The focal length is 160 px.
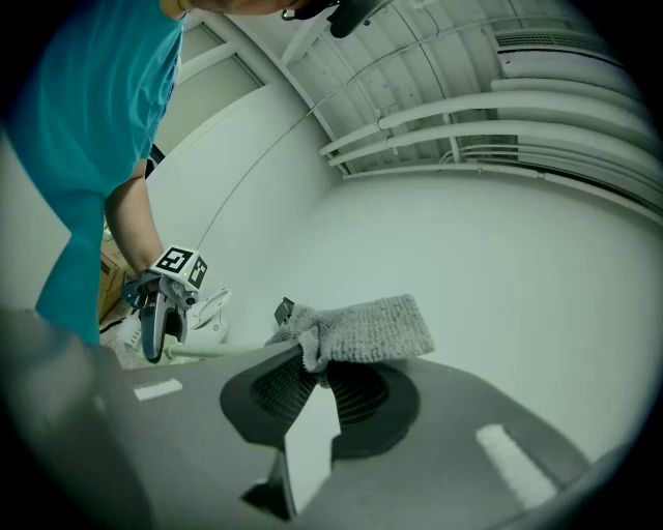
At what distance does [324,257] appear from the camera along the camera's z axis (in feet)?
3.793

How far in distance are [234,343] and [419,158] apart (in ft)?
8.262

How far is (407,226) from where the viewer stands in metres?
0.892

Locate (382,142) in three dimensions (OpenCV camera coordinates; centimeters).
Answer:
(46.3, -103.9, 112.9)

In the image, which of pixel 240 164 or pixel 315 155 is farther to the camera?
pixel 315 155

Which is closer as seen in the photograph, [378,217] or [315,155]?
[378,217]

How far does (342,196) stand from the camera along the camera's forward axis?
1.698 m

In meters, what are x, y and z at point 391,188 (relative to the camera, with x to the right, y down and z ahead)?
(0.543, -0.640, 1.255)

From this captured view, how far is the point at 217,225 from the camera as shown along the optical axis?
4.603 feet

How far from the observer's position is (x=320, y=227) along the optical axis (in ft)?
4.937

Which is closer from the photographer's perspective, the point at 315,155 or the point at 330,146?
the point at 330,146

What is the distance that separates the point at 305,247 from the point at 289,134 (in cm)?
140.9

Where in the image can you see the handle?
(212, 353)

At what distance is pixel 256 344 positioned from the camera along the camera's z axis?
0.962 meters

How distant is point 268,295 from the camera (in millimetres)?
1254

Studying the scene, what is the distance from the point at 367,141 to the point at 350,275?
1.607 m

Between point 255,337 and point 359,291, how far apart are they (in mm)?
833

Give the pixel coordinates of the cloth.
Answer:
[362, 330]

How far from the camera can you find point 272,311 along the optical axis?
109.0 centimetres
